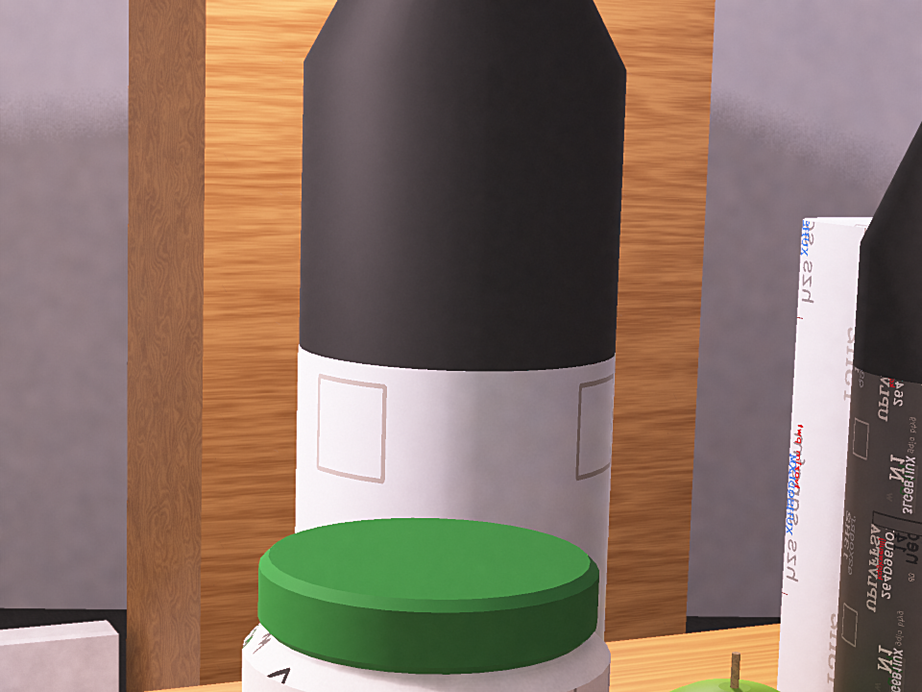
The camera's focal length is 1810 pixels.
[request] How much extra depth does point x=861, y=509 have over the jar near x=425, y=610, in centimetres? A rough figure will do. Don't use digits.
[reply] seventeen centimetres
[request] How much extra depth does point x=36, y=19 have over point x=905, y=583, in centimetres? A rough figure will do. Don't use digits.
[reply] two hundred seventy-five centimetres
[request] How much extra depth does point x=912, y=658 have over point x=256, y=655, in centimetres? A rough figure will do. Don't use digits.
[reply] fourteen centimetres
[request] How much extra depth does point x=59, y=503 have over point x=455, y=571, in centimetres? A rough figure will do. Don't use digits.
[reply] three hundred two centimetres
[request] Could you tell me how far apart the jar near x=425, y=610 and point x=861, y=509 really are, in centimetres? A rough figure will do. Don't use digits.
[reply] twenty-one centimetres
